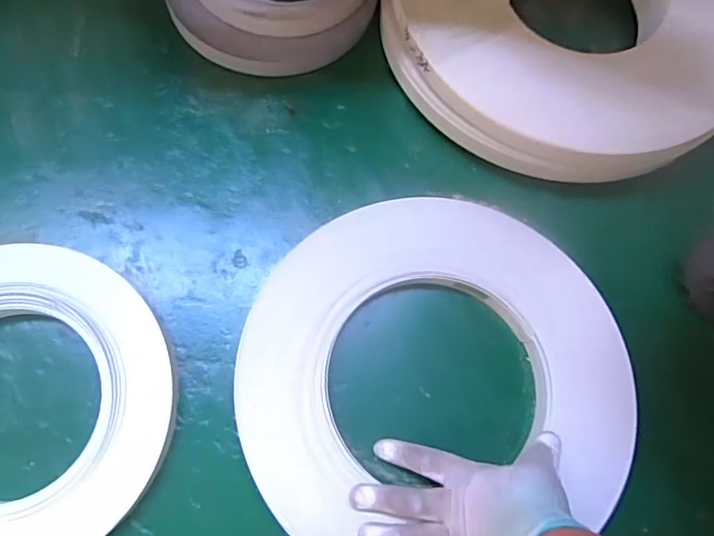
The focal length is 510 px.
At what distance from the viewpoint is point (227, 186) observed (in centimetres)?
51.8

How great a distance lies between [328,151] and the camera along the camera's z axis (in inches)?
21.12

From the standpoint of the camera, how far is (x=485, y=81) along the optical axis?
499 millimetres

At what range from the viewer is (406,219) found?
499 millimetres

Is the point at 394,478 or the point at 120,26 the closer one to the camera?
the point at 394,478

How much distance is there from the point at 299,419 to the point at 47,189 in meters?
0.346

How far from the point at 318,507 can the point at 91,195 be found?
373 millimetres

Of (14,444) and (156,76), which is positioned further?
(156,76)

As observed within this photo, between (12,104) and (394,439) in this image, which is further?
(12,104)

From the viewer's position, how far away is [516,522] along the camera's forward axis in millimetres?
347

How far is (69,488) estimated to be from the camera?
1.312 ft

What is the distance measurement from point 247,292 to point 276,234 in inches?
2.59

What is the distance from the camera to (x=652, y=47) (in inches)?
21.29

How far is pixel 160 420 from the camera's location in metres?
0.433

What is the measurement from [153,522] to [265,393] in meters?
0.146

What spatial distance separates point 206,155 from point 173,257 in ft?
0.377

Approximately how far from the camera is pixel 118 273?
462 millimetres

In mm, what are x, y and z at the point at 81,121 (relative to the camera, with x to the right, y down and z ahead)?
(-292, -154, 520)

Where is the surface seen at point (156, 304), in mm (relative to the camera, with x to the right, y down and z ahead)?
(-193, 35, 473)

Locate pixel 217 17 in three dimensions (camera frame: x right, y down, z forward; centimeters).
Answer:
(-14.6, -25.9, 52.4)

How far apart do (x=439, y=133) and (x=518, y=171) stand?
0.089 m
